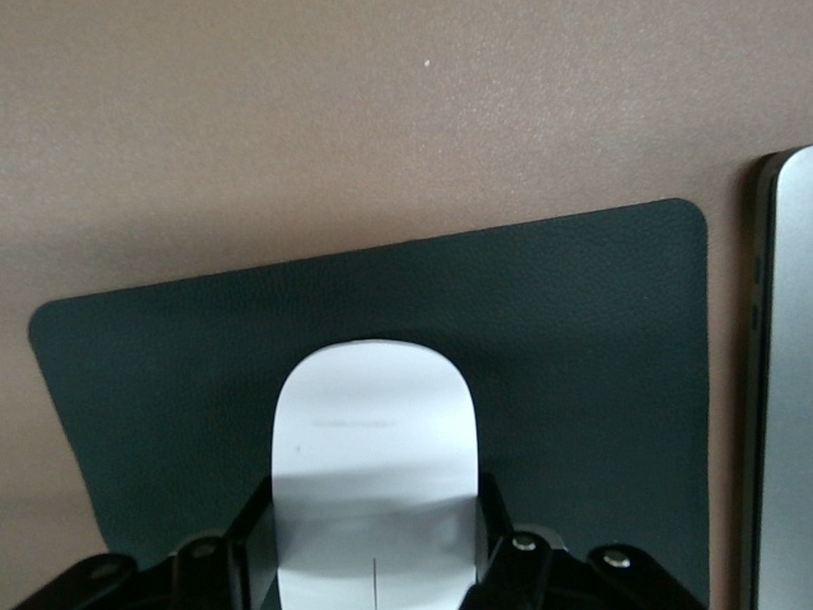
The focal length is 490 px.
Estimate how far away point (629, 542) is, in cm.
17.7
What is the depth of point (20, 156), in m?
0.134
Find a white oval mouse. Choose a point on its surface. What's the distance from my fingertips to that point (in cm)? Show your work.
Where the fingertips would meet: pixel (379, 496), depth ≈ 16.4 cm
White oval mouse: pixel (374, 444), depth ≈ 14.4 cm
Forward = object depth - fingertip depth = 14.4 - 16.4 = -2.0 cm
Right of the fingertips ≈ 0.0 cm
Down from the fingertips ≈ -2.3 cm
Total distance = sqrt(forward^2 + right^2 + down^2) = sqrt((-2.0)^2 + 0.0^2 + (-2.3)^2) = 3.0 cm
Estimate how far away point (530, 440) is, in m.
0.164
